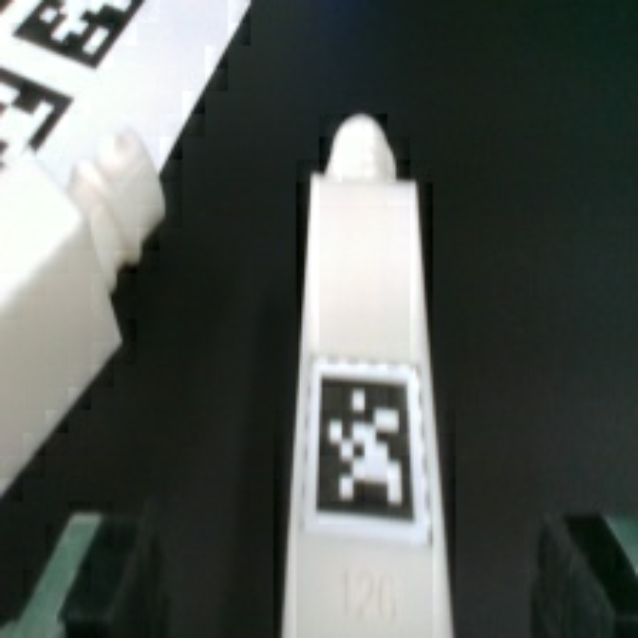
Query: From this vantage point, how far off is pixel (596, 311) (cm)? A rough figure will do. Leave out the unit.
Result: 15
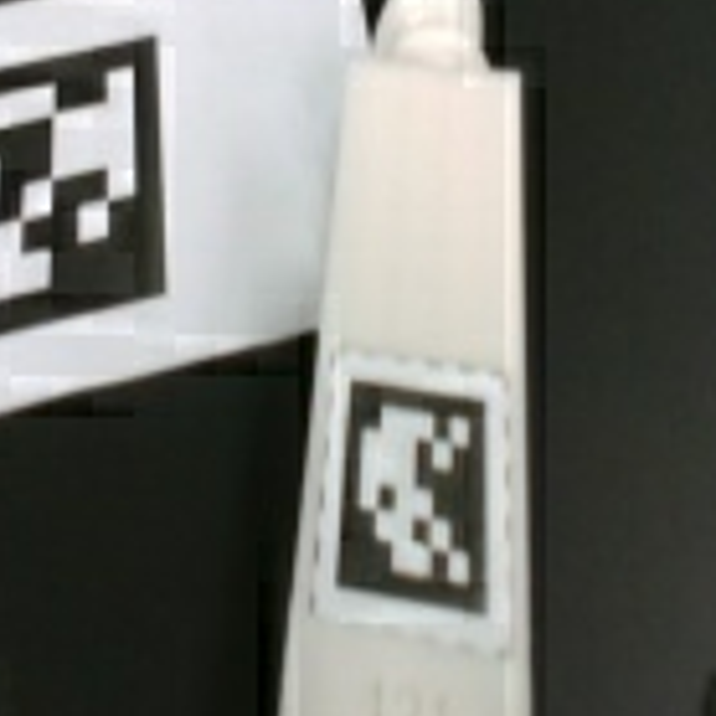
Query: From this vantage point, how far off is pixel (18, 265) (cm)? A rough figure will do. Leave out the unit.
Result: 17
